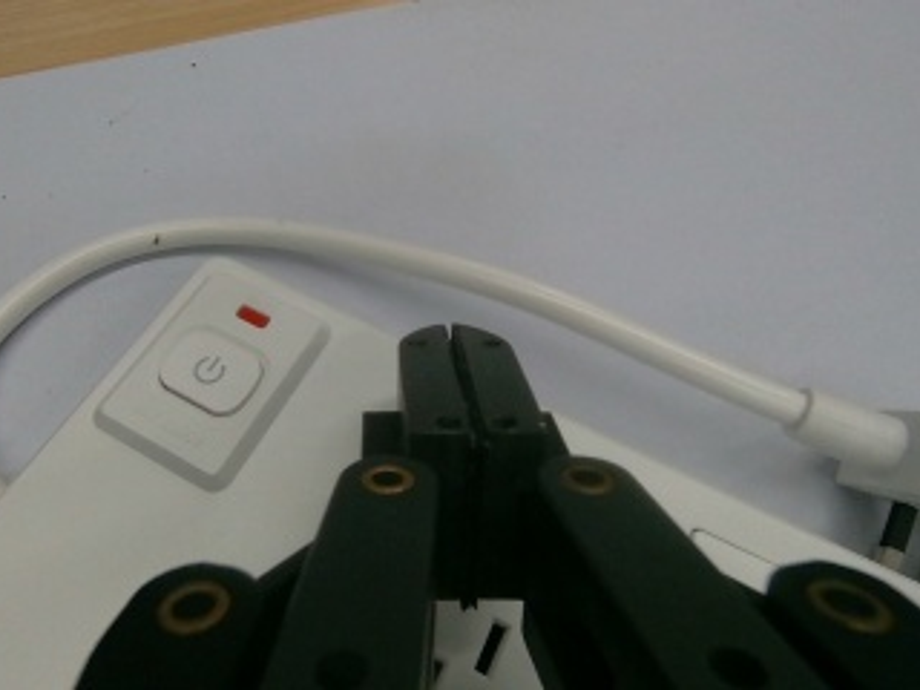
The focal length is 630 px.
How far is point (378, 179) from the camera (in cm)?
17.9
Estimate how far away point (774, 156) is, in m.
0.187
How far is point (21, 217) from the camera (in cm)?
16.9
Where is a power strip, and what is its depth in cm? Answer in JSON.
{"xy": [185, 472], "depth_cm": 10.8}
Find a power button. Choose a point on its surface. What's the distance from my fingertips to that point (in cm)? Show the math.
Where the fingertips would meet: pixel (439, 386), depth ≈ 11.4 cm
Power button: pixel (208, 366), depth ≈ 11.6 cm
Forward = object depth - fingertip depth = 11.6 - 11.4 = 0.2 cm
Right of the fingertips ≈ -4.3 cm
Down from the fingertips ≈ -0.4 cm
Total distance = √(forward² + right² + down²) = √(0.2² + (-4.3)² + (-0.4)²) = 4.3 cm
